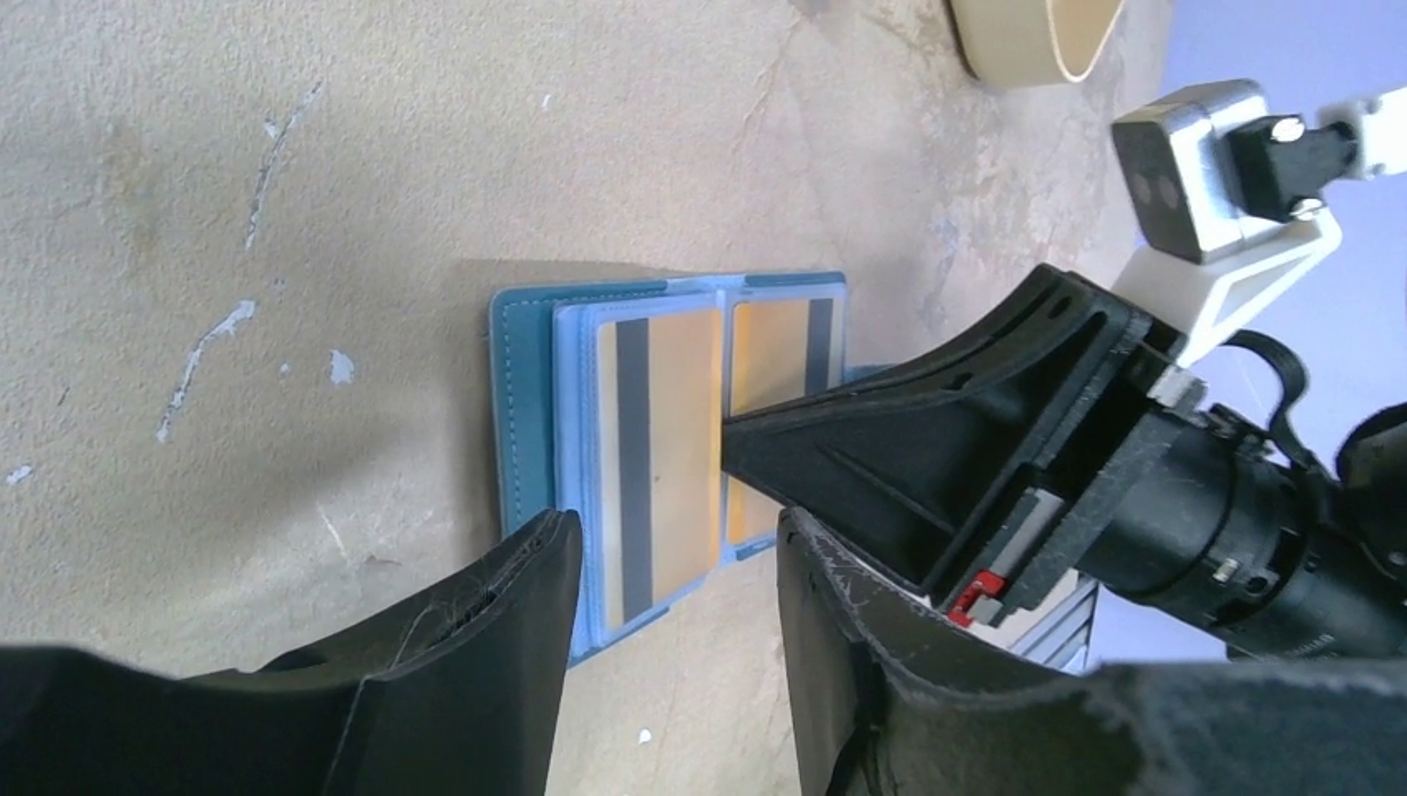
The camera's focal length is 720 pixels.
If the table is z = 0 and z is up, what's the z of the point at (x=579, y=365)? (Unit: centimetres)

2.0 cm

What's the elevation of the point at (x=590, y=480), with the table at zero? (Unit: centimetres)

2.0 cm

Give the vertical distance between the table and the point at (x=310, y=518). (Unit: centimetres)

0.0 cm

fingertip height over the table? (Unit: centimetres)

6.1 cm

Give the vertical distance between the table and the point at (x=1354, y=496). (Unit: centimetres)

16.4 cm

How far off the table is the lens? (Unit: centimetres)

16.1 cm

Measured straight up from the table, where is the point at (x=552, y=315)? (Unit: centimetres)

1.6 cm

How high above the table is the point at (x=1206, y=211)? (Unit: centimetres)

12.3 cm

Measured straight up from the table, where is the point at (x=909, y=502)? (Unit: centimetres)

6.7 cm

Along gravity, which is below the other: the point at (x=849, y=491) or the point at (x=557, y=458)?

the point at (x=557, y=458)

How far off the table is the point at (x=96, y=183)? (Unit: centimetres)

0.0 cm

